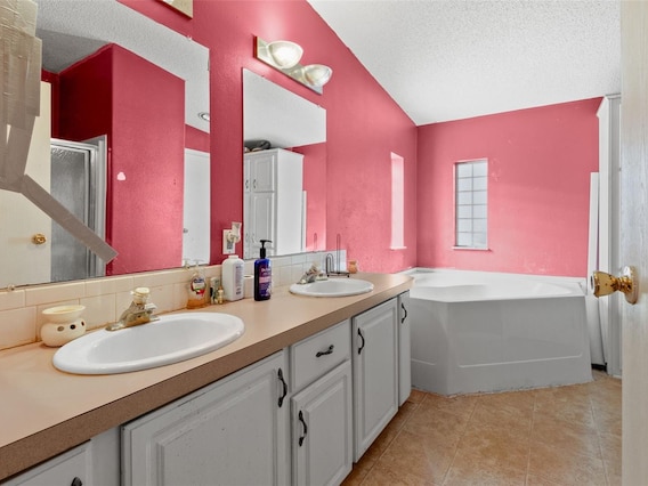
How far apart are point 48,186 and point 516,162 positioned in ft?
12.8

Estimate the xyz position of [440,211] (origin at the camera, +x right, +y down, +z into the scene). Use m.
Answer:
(1.37, -0.37, 4.06)

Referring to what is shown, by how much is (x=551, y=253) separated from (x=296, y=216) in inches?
111

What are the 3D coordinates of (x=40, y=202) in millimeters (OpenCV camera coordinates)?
(-438, -63, 544)

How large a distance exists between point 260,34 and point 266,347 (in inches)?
64.4

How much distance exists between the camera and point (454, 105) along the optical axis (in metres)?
3.56

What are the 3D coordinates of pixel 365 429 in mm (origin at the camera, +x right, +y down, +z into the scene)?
(199, 885, 1652)

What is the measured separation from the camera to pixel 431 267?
4112mm

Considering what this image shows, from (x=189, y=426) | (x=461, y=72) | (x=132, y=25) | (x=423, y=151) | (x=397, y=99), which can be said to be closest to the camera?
(x=189, y=426)

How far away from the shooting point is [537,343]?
2.55 m

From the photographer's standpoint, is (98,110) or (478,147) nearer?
(98,110)

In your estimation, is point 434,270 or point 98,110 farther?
point 434,270

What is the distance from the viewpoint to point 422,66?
9.35 ft

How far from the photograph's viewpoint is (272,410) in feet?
3.52

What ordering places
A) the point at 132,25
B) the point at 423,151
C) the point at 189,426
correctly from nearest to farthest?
the point at 189,426, the point at 132,25, the point at 423,151

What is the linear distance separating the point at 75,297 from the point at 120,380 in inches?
19.5

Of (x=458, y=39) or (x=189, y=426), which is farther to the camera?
(x=458, y=39)

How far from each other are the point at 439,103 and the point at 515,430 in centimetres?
293

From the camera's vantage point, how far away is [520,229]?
3.63m

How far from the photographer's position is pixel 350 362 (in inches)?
60.1

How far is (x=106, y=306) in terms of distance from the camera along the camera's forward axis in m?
1.14

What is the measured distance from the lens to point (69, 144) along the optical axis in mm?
1076

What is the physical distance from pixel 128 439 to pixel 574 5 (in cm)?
297
